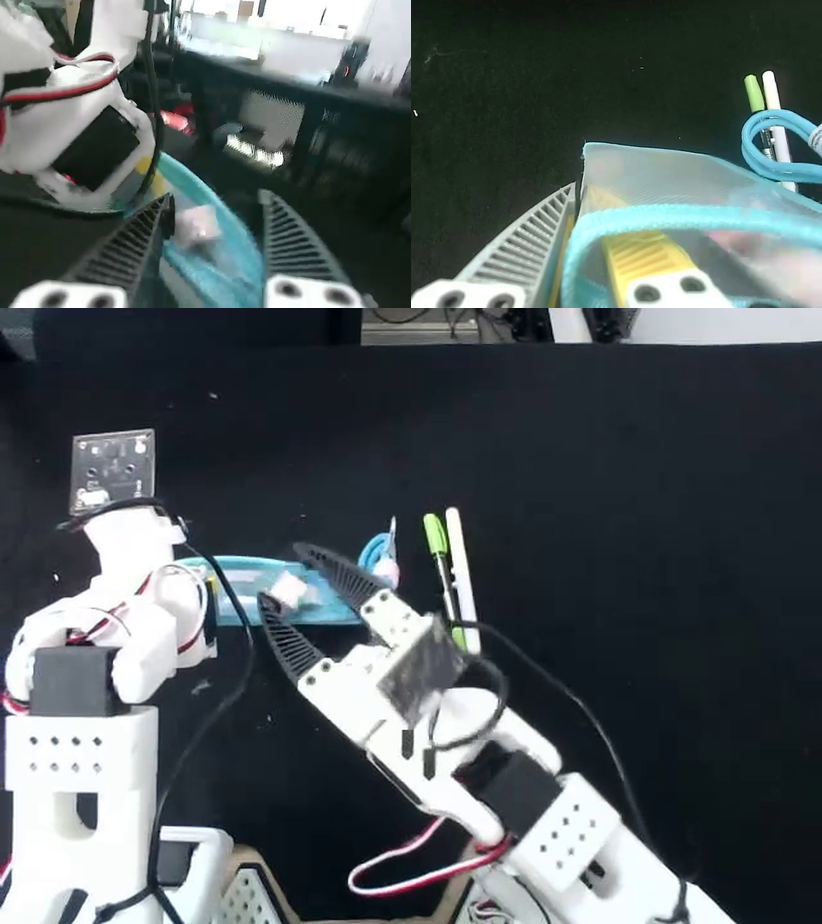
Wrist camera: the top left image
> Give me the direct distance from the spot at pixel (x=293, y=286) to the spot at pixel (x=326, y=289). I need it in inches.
0.3 in
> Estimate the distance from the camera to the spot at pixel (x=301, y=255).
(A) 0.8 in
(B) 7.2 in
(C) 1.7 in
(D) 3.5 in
D
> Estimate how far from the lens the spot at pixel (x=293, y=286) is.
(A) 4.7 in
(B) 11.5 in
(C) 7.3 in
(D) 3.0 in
D
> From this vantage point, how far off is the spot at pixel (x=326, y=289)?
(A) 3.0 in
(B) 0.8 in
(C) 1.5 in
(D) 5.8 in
A
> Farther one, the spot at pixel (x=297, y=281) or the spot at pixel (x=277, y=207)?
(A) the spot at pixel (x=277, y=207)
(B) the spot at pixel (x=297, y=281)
A
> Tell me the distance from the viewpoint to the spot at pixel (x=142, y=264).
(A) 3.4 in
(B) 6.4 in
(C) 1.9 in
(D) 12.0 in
A
